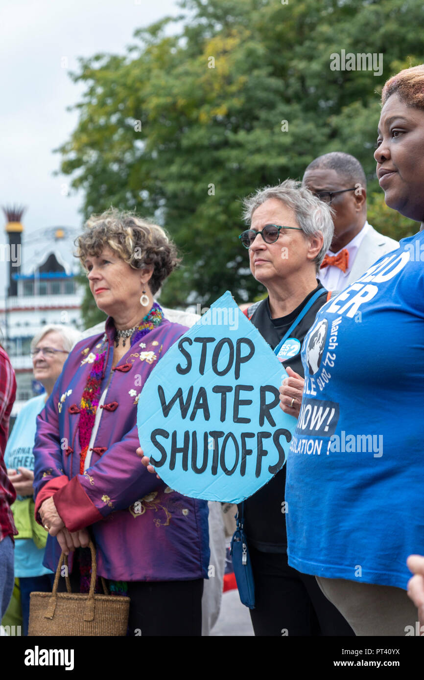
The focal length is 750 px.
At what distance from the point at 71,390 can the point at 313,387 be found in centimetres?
146

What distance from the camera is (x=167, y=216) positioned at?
15.9 meters

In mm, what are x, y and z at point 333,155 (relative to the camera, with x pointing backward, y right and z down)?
(-3951, 637, -965)

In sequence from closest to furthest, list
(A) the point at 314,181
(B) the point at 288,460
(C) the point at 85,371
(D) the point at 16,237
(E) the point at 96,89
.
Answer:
1. (B) the point at 288,460
2. (C) the point at 85,371
3. (A) the point at 314,181
4. (E) the point at 96,89
5. (D) the point at 16,237

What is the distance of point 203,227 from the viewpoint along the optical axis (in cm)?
1433

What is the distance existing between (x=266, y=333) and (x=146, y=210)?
46.8ft

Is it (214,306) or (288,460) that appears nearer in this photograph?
(288,460)

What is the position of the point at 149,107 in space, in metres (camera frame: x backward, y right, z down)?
(-15.32, -1.27, -4.72)

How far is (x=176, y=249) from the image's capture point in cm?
354

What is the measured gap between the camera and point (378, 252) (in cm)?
379

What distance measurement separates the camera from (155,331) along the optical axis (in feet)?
10.3

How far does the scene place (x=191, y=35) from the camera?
55.1 feet

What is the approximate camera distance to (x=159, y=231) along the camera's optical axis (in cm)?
341

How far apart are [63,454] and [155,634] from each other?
80 centimetres

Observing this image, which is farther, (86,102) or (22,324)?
(22,324)

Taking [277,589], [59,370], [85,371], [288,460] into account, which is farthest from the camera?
[59,370]

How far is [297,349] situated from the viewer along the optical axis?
105 inches

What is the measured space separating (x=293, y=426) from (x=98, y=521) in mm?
892

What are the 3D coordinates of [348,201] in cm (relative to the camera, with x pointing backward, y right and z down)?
(-387, 70, -71)

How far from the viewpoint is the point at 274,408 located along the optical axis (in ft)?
8.33

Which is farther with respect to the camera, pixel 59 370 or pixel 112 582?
pixel 59 370

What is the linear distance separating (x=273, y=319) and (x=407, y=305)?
1.17 metres

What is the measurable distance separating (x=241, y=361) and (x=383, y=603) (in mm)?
1035
